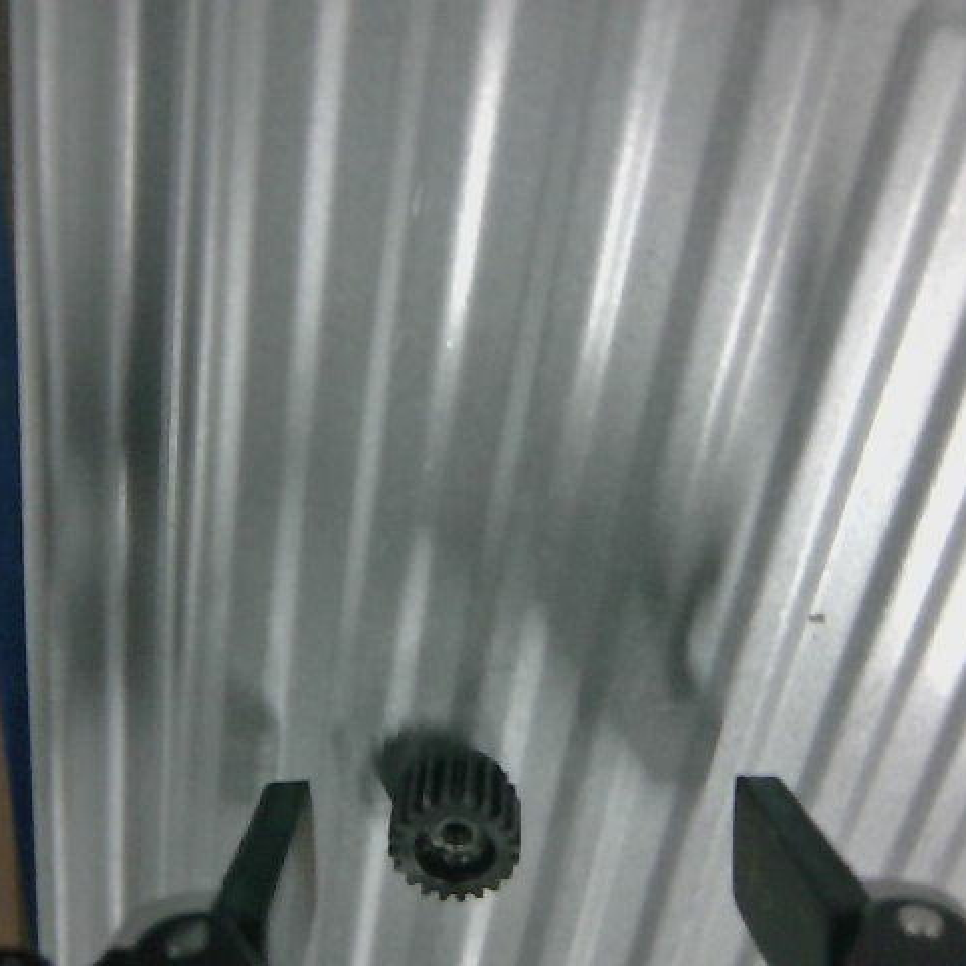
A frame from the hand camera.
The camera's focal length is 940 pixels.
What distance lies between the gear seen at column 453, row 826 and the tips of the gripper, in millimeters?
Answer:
13 millimeters from the fingertips.
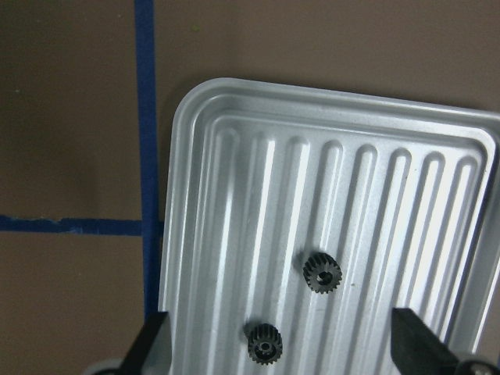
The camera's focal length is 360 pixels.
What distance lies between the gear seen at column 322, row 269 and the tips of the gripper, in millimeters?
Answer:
61 millimeters from the fingertips.
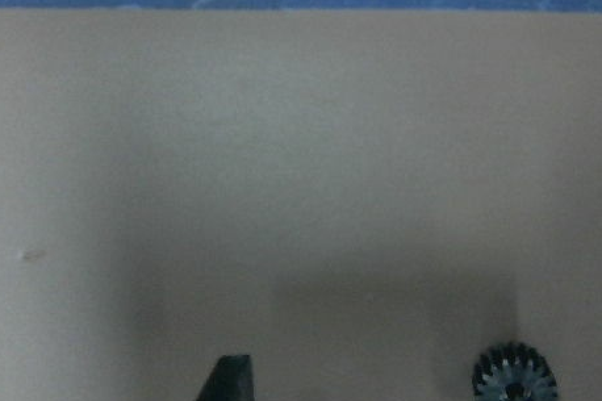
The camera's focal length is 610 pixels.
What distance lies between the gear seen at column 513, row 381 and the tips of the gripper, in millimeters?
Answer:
23 millimeters from the fingertips.
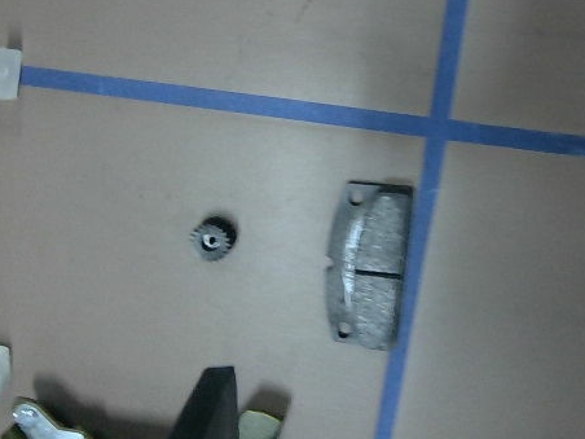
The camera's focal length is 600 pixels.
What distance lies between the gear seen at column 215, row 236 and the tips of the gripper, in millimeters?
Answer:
175 millimeters from the fingertips.
